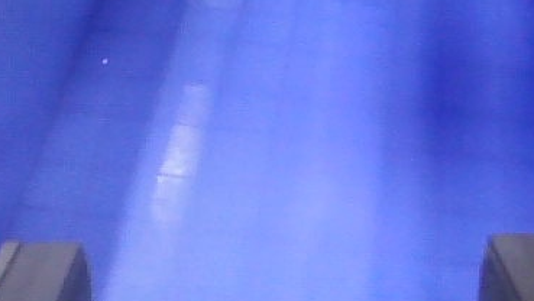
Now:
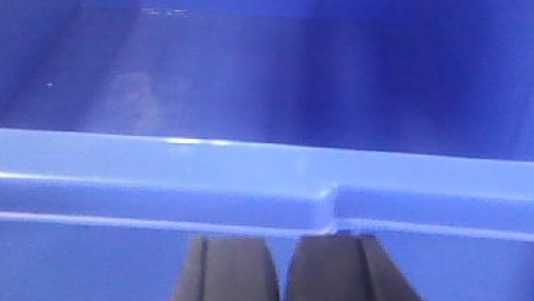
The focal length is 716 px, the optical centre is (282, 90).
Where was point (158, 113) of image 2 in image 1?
[246, 121]
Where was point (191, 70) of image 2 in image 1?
[286, 33]
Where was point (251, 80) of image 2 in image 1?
[363, 54]
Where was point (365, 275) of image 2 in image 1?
on the gripper
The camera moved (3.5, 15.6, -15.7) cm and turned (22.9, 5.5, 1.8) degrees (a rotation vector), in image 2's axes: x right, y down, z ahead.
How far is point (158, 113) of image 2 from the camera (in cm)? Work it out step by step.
Match in image 1: (246, 121)
Lens distortion: small
Without the rotation = (246, 121) rotated by (-22.9, -5.5, -1.8) degrees = (174, 434)
Shift in y = 434 − 113 = 321 px
Pixels from centre = 434 − 90 = 344 px
Depth = (focal length × move down − pixels from centre × move ahead) ÷ shift = (716 × 15.6 − 344 × (-15.7)) ÷ 321 = (11169.6 − (-5400.8)) ÷ 321 = 16570.4 ÷ 321 = 51.6 cm
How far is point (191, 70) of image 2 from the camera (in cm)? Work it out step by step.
Match in image 1: (286, 33)
Lens distortion: small
Without the rotation = (286, 33) rotated by (-22.9, -5.5, -1.8) degrees = (217, 329)
Shift in y = 329 − 70 = 259 px
Pixels from centre = 329 − 90 = 239 px
Depth = (focal length × move down − pixels from centre × move ahead) ÷ shift = (716 × 15.6 − 239 × (-15.7)) ÷ 259 = (11169.6 − (-3752.3)) ÷ 259 = 14921.9 ÷ 259 = 57.6 cm
